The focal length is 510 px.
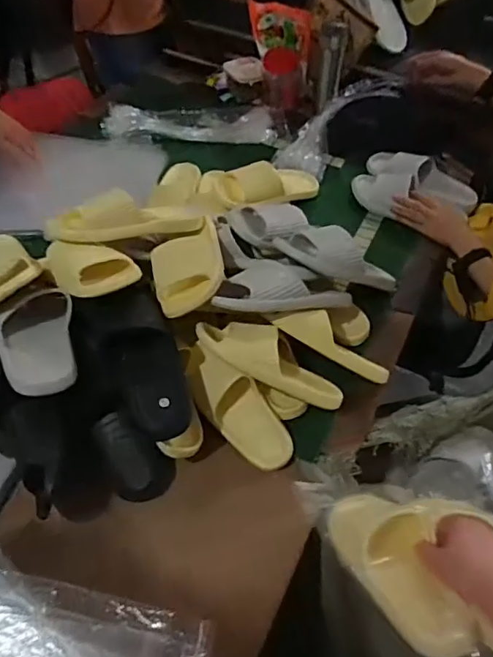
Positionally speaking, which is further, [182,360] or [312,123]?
[312,123]

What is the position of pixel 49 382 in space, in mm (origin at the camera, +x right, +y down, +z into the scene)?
(-263, 73, 689)

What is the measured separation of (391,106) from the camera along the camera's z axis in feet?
4.776

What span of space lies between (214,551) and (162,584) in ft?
0.293

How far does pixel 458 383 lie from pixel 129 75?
1.500 metres

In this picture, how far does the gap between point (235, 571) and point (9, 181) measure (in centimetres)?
100.2

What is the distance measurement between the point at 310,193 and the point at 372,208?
0.486 ft

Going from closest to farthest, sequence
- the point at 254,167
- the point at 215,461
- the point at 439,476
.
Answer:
1. the point at 215,461
2. the point at 439,476
3. the point at 254,167

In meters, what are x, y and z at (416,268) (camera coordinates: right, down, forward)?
(0.399, -0.139, 1.185)

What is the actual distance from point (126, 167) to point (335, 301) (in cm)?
76.5

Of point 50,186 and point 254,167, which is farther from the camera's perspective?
point 50,186

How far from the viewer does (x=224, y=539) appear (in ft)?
2.556

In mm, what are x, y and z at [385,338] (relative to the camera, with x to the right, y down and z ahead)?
(269, 20, 973)

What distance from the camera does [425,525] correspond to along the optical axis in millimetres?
602

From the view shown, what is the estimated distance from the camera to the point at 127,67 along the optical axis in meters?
1.622

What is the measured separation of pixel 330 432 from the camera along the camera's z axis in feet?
2.654

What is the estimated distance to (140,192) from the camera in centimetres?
138.5

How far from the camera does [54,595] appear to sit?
45.8 cm

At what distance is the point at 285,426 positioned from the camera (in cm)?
80.6

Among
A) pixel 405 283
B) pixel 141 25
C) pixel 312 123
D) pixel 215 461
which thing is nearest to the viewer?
pixel 215 461

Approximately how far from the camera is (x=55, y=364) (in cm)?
71.7

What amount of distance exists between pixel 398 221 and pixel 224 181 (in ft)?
1.316
